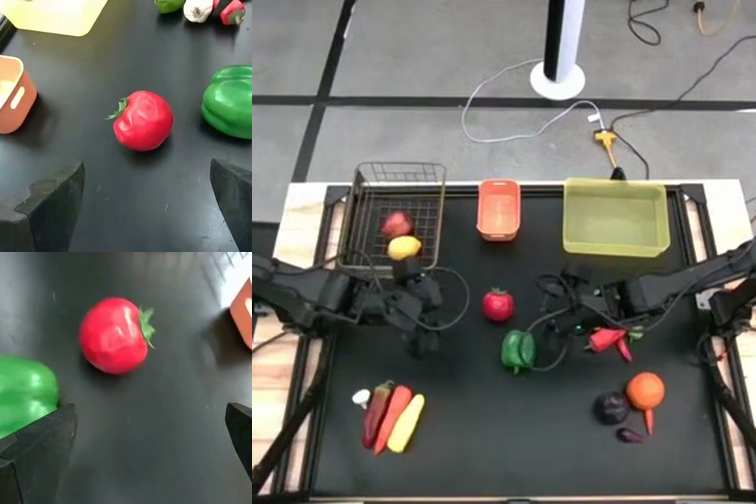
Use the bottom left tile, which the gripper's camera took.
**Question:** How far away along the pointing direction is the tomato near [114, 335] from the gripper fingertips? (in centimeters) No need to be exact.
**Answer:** About 9 centimeters.

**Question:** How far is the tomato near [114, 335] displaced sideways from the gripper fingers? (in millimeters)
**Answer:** 28 millimeters to the left.

